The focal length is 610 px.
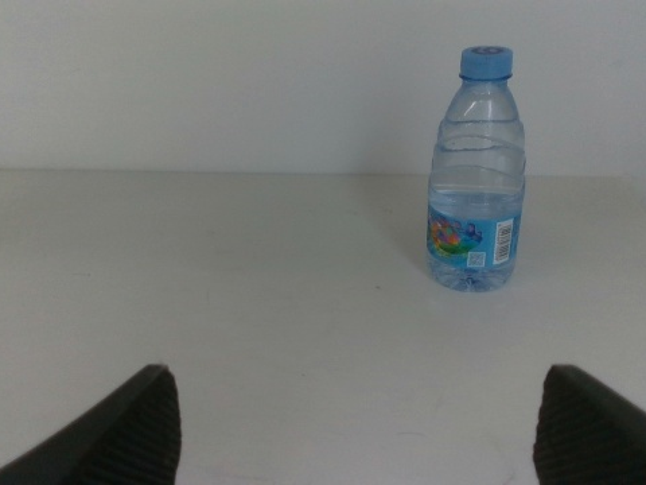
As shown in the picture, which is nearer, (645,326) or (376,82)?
(645,326)

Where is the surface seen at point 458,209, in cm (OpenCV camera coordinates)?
(9.2, -2.3, 41.5)

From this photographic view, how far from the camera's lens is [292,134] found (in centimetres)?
64.5

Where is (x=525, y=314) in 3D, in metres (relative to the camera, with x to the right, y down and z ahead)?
(0.140, 0.050, 0.420)

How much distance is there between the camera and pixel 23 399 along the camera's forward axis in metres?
0.37

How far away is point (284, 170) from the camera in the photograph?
0.67 meters

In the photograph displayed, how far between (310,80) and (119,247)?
0.25 meters

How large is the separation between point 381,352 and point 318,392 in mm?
53

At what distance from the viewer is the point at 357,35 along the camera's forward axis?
0.59 metres

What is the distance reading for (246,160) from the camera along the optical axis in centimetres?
66.5

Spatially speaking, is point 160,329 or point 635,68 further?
point 635,68

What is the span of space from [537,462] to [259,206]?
488 millimetres

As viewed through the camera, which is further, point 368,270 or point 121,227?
point 121,227

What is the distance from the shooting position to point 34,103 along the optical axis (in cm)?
66.3

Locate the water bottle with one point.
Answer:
[477, 177]

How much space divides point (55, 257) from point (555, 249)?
1.352ft

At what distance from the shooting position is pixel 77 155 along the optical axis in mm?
688

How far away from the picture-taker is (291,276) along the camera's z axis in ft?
1.56
